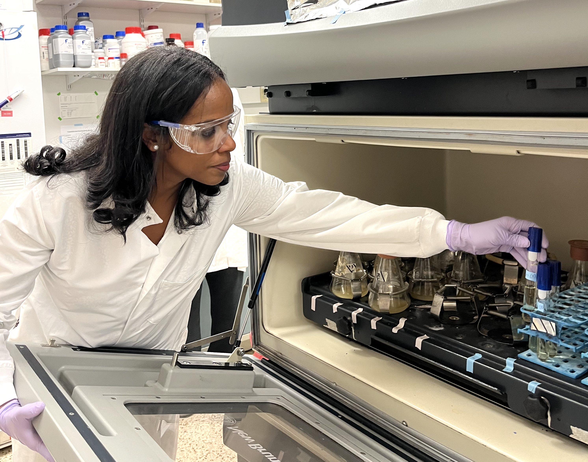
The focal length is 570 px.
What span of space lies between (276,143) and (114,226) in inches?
18.5

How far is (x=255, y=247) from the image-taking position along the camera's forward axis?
4.74 feet

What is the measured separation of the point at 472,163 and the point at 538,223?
0.89ft

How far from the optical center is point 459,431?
0.97 meters

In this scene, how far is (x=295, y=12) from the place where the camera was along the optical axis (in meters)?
1.01

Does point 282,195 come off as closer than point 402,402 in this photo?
No

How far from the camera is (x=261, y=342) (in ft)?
4.87

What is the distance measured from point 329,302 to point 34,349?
66cm

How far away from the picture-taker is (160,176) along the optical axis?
1.23 metres

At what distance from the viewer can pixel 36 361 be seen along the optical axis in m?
1.03

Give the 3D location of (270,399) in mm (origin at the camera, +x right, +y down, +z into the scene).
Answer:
(-49, 350, 1179)

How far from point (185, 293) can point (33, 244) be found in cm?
35

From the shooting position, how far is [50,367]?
3.49 feet

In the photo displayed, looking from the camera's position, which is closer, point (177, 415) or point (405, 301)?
point (177, 415)

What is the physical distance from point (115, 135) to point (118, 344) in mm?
461

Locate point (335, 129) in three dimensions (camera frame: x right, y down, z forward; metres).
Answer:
(0.08, -0.20, 1.12)

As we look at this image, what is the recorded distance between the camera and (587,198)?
1379mm

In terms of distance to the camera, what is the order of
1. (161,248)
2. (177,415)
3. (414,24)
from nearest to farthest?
(414,24) < (177,415) < (161,248)

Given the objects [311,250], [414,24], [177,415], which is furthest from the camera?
[311,250]

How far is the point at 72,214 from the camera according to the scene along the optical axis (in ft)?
3.65

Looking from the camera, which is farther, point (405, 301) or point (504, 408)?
point (405, 301)

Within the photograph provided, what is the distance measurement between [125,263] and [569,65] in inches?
34.2

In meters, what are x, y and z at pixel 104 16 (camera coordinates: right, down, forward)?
(-0.95, -1.07, 2.83)
